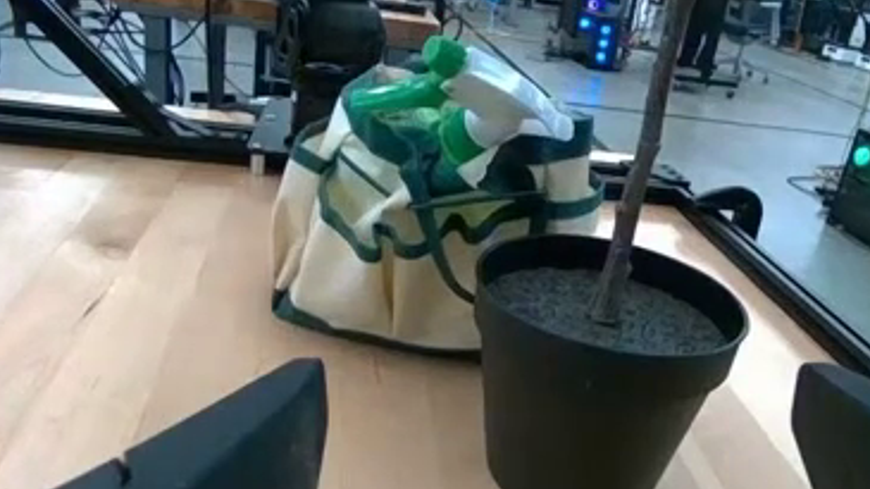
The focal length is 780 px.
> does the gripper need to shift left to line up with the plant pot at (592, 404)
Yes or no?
No
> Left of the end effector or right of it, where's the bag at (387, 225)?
left
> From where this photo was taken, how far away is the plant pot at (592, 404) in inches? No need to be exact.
12
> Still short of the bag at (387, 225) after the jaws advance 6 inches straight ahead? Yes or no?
Yes
